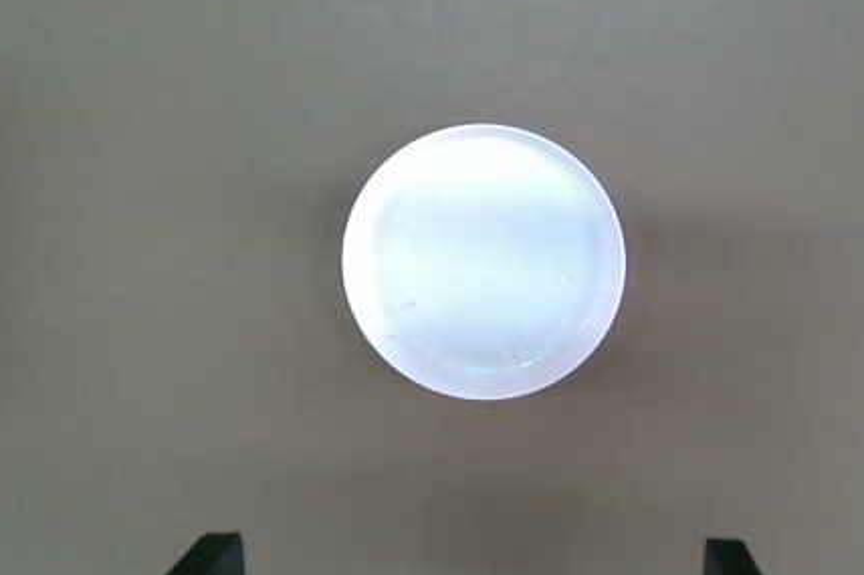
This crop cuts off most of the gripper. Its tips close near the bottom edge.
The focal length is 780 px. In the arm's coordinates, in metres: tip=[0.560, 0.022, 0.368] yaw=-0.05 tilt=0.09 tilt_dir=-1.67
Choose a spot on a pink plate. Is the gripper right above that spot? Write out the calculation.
Pink plate: at (485, 261)
Spot straight below the gripper: (514, 250)
Offset right in the image ≈ -0.019 m
Offset up in the image ≈ -0.008 m
Image right, in the arm's axes = (cos(yaw), sin(yaw)) = (cos(-0.05), sin(-0.05)) = (0.999, -0.050)
Image up, in the arm's axes = (-sin(yaw), cos(yaw)) = (0.050, 0.999)
Move = offset right · image right + offset up · image up = -0.019 · (0.999, -0.050) + (-0.008) · (0.050, 0.999) = (-0.019, -0.007) m
New position = tip + move = (0.560, 0.022) + (-0.019, -0.007) = (0.541, 0.015) m
Distance to move = √((-0.019)² + (-0.007)²) = 0.02025 m
Lined up (within 0.02 m)? 0.02025 ≥ 0.02, so no
